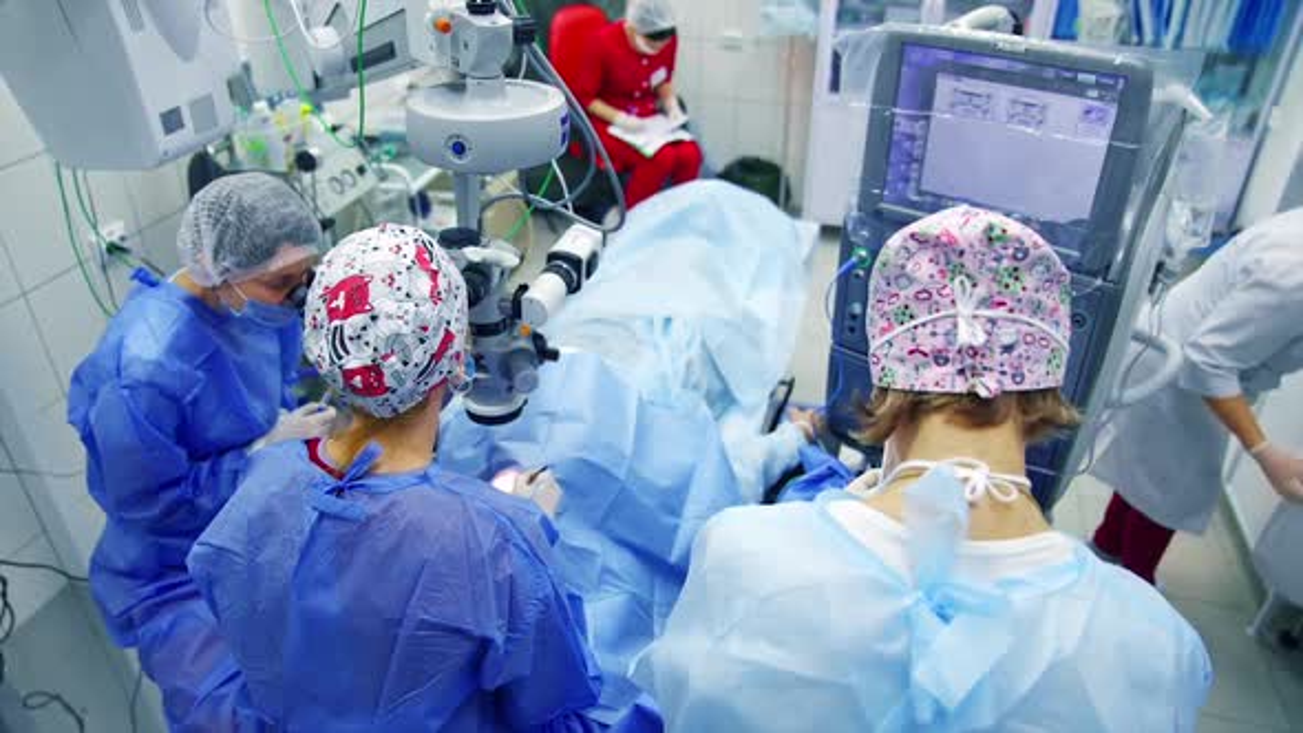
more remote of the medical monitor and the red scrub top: the red scrub top
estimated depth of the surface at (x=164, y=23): 1.7 m
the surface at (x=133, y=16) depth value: 1.7 m
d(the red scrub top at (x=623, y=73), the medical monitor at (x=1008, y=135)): 1.9 m
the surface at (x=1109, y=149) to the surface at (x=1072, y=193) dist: 0.1 m
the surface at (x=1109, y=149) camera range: 1.7 m
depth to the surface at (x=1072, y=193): 1.7 m
